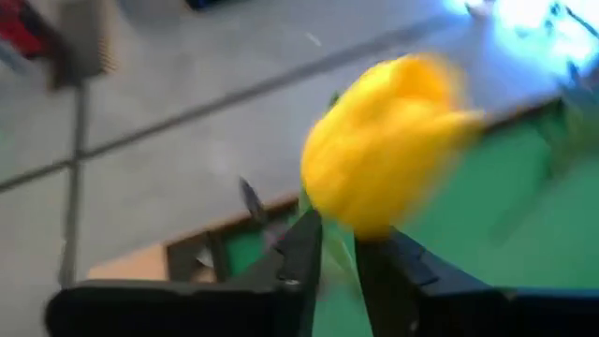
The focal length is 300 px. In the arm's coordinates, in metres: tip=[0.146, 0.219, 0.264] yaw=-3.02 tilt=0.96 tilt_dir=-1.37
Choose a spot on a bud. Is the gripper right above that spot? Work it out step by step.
Bud: at (384, 153)
Spot straight below the gripper: (330, 224)
Gap right in the image ≈ 0.015 m
Gap up in the image ≈ 0.000 m
Image right, in the arm's axes = (cos(yaw), sin(yaw)) = (cos(-3.02), sin(-3.02)) = (-0.993, -0.121)
Image up, in the arm's axes = (-sin(yaw), cos(yaw)) = (0.121, -0.993)
Move = gap right · image right + gap up · image up = 0.015 · (-0.993, -0.121) + 0.000 · (0.121, -0.993) = (-0.015, -0.002) m
Goal = tip + move = (0.146, 0.219) + (-0.015, -0.002) = (0.131, 0.217) m
Length of the move = √((-0.015)² + (-0.002)²) = 0.015 m
Lined up (within 0.02 m)? 0.015 < 0.02, so yes
